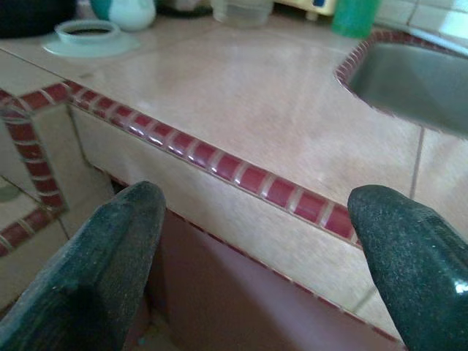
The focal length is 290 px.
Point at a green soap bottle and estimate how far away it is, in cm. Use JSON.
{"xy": [355, 14], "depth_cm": 45.4}
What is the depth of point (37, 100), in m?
0.25
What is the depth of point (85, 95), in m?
0.26
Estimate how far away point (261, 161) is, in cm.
22.1
